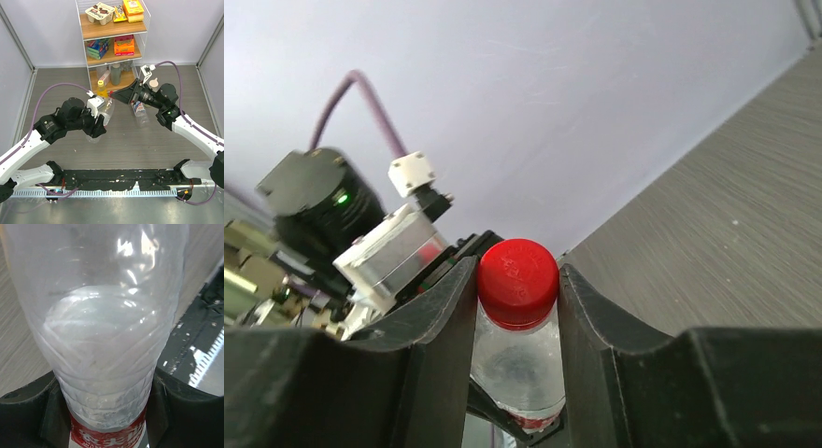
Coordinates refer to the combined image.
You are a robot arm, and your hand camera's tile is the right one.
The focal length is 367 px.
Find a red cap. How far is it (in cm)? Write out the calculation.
Location: (519, 278)
Opposite edges: (518, 239), (518, 329)
Size in the image = 329 - 239 = 90 px
Physical size ~ 3.4 cm
Depth = focal length * physical size / size in the image = 367 * 3.4 / 90 = 13.9 cm
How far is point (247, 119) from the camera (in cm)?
64.1
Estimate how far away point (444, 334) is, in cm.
8.3
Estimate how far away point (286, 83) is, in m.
0.62
